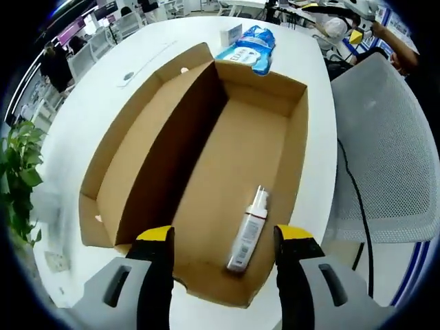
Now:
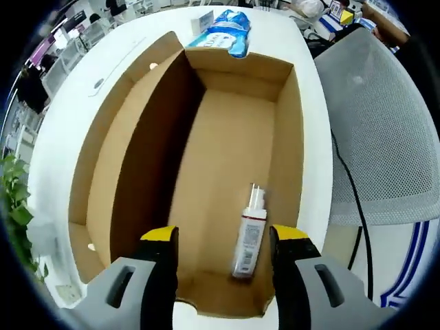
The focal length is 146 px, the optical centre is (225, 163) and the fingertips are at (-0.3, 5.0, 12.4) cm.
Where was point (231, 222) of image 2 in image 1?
[234, 218]
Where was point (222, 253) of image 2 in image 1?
[222, 245]
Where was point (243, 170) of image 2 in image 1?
[253, 175]
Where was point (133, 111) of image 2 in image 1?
[161, 108]
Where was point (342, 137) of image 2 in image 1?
[349, 155]
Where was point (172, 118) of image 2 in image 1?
[196, 120]
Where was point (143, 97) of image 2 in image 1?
[172, 98]
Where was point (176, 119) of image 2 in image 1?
[199, 122]
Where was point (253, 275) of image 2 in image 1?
[246, 269]
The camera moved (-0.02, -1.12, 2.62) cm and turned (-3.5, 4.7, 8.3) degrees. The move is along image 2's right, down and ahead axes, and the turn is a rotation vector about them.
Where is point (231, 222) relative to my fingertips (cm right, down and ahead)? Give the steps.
Same point in image 1: (234, 218)
Lens distortion: small
With the camera's turn undone = (234, 218) rotated by (3.5, -4.7, -8.3) degrees = (229, 207)
Parallax in y = 207 - 222 = -15 px
Pixels from centre = 207 - 163 = 44 px
Depth = (focal length * move down - pixels from centre * move ahead) / parallax = (146 * (-1.12) - 44 * 2.62) / (-15) = (-163.52 - 115.28) / (-15) = -278.8 / (-15) = 18.6 cm
Right of the camera ≈ 0.9 cm
Down from the camera ≈ 8.1 cm
From the fingertips = (right, down, depth) - fingertips = (0.9, 8.1, 18.6) - (-0.3, 5.0, 12.4) = (1.2, 3.1, 6.2) cm
Is that point where the fingertips would close? no
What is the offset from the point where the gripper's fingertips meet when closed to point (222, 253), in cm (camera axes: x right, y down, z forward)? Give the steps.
Same point in image 1: (222, 245)
Lens distortion: too large to triangulate
Depth ≈ 16.6 cm
Right of the camera ≈ -0.4 cm
Down from the camera ≈ 11.9 cm
From the fingertips = (right, down, depth) - fingertips = (-0.4, 11.9, 16.6) - (-0.3, 5.0, 12.4) = (-0.1, 6.9, 4.2) cm
Is that point where the fingertips would close? no
